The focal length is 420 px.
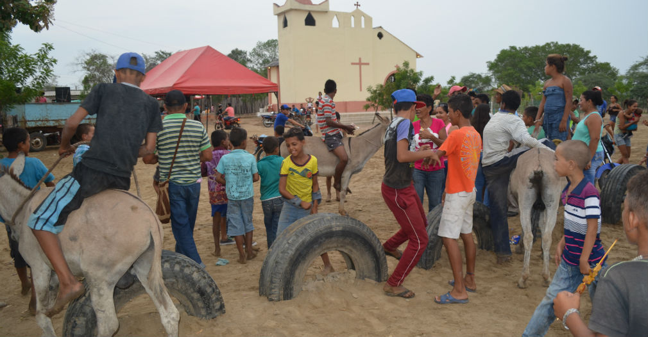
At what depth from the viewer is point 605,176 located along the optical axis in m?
7.71

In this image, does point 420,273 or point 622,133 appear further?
point 622,133

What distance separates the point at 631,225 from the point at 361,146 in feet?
22.5

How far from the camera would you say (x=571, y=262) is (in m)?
3.22

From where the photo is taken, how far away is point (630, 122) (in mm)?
11039

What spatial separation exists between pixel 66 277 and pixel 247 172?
2.74 meters

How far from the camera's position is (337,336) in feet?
12.1

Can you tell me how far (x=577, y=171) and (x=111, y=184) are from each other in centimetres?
365

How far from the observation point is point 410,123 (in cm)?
436

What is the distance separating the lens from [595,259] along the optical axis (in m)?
3.38

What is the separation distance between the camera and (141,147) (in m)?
3.61

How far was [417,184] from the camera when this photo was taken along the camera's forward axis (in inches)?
260

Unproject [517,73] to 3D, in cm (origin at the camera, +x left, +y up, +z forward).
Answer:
(-2488, 1217, 5409)

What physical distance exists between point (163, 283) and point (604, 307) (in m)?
2.99

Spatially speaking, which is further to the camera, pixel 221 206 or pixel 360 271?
pixel 221 206

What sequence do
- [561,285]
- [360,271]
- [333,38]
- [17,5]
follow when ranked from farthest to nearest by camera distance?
1. [333,38]
2. [17,5]
3. [360,271]
4. [561,285]

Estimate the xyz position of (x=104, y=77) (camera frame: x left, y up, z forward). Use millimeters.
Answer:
(23593, 9747, 45156)

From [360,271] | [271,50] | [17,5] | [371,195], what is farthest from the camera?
[271,50]

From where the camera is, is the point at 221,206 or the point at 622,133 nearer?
the point at 221,206

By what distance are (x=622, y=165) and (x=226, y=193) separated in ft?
22.6

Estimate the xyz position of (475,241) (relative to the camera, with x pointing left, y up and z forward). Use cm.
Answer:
(-238, -115, 663)

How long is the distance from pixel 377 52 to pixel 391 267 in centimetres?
3011

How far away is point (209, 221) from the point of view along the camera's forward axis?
8.30 m
